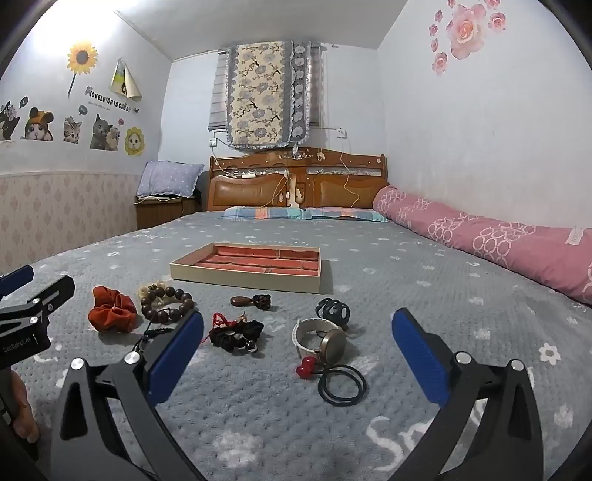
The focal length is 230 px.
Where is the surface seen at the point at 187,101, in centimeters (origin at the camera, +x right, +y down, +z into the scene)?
(-127.0, -163.5, 203.8)

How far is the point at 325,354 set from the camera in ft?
0.73

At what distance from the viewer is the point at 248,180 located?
6.879ft

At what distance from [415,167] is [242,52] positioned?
2210mm

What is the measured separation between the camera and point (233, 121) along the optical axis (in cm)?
200.5

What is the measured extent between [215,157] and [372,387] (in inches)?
95.56

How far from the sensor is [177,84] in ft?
6.51

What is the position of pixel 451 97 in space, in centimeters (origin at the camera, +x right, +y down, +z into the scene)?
(93.7, -88.2, 92.8)

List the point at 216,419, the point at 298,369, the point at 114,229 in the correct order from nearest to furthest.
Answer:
the point at 216,419 → the point at 298,369 → the point at 114,229

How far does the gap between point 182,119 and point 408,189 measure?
2448 millimetres

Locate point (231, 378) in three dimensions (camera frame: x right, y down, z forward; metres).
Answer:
(-0.067, 0.139, 0.196)

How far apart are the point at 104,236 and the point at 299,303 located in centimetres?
194.4

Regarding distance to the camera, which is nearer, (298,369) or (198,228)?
(298,369)

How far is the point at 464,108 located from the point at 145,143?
277.6 cm

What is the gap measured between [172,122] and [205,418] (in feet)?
9.30

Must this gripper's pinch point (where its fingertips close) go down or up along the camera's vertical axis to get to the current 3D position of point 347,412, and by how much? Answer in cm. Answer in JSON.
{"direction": "down", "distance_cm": 11.1}

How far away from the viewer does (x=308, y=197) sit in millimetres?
2083

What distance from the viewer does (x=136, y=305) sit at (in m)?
0.32

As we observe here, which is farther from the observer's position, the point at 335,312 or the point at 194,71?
the point at 194,71

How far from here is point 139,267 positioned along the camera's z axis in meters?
0.50

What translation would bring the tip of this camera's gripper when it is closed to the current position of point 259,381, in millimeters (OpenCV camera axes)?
(-39, 103, 68)

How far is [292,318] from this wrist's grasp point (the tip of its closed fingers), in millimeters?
221

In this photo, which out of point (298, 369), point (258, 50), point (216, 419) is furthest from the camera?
point (258, 50)

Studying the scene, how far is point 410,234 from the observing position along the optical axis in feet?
3.66

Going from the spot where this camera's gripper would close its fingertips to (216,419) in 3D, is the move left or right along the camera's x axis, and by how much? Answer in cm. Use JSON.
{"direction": "left", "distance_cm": 6.9}

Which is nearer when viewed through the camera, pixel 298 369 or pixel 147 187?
pixel 298 369

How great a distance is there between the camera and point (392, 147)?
196.6 centimetres
